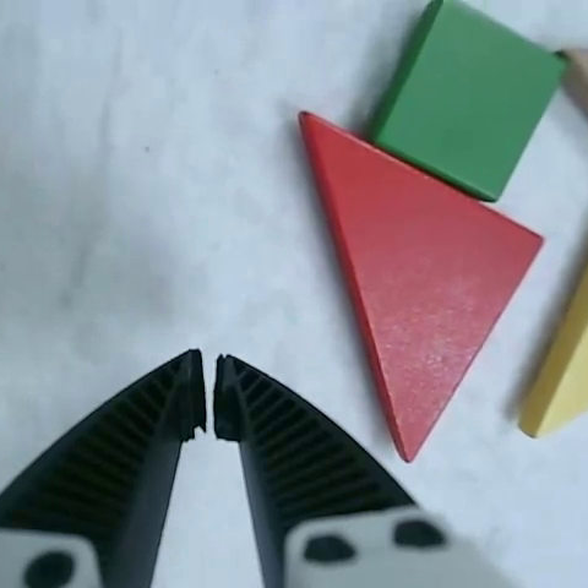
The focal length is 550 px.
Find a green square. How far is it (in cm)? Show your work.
Location: (471, 91)
Opposite edges: (401, 64), (532, 132)
Span in the image = √((532 − 401)² + (132 − 64)²) = 148 px
True span ≈ 3.5 cm
Distance = focal length × true span / span in the image = 550 × 3.5 / 148 = 13.0 cm
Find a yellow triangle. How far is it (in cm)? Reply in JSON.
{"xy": [577, 380], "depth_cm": 14.8}
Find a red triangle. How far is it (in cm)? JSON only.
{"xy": [433, 262], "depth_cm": 13.7}
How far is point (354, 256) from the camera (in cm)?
13.5
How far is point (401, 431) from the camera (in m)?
0.146
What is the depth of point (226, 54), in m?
0.130
